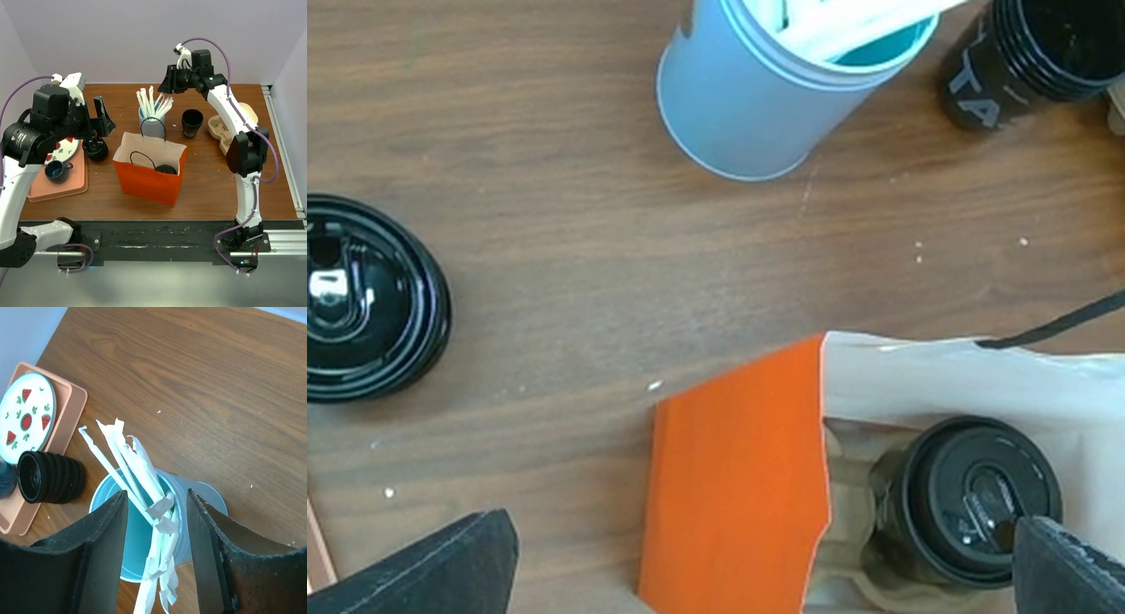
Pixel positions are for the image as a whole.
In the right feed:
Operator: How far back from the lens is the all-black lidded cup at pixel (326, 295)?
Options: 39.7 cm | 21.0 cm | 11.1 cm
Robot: 39.7 cm
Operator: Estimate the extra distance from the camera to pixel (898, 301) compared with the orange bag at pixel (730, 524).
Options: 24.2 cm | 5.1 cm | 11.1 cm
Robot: 24.2 cm
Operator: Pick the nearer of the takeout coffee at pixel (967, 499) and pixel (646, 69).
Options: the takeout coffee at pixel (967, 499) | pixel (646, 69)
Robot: the takeout coffee at pixel (967, 499)
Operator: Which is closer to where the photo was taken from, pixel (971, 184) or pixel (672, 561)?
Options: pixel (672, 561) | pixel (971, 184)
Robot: pixel (672, 561)
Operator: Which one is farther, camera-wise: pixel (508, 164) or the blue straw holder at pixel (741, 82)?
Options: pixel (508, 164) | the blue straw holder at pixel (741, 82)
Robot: pixel (508, 164)
